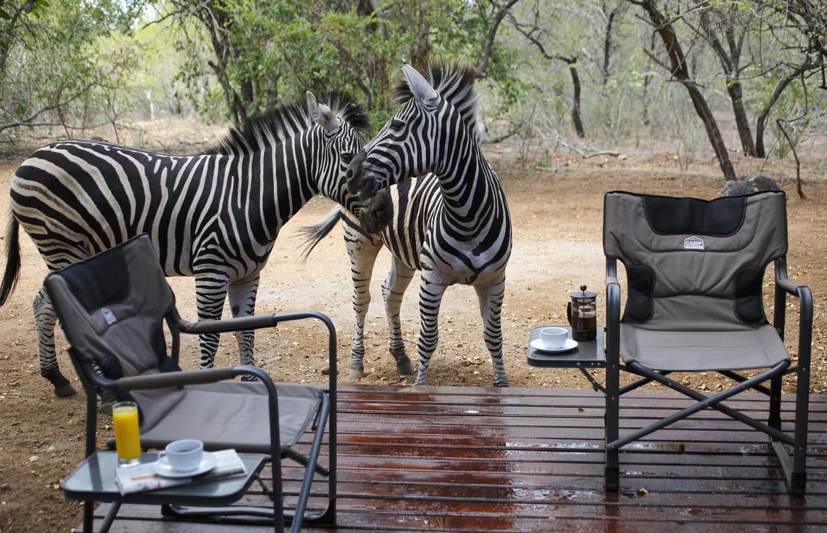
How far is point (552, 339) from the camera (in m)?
2.850
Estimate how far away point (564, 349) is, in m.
2.848
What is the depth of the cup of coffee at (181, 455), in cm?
186.6
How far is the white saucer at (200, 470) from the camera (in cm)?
185.4
